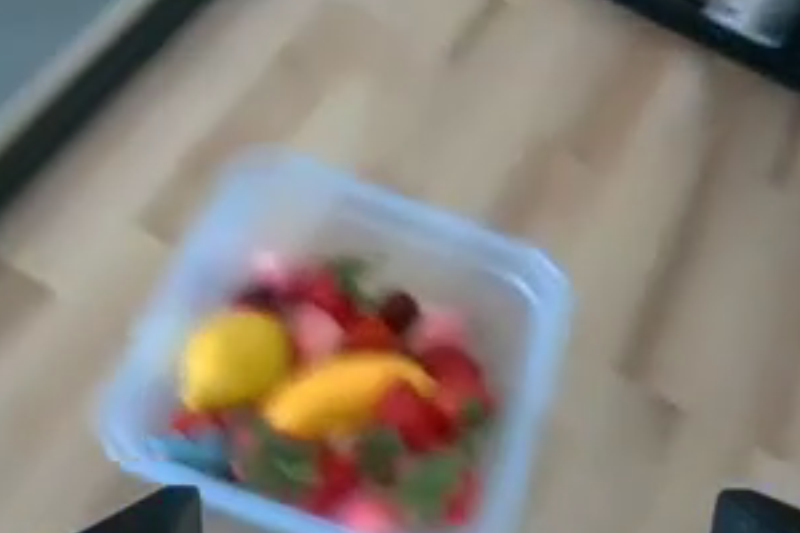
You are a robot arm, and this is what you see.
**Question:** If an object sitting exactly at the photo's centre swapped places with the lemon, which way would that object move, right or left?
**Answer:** Left

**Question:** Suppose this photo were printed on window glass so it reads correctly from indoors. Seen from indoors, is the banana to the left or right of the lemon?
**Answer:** Right

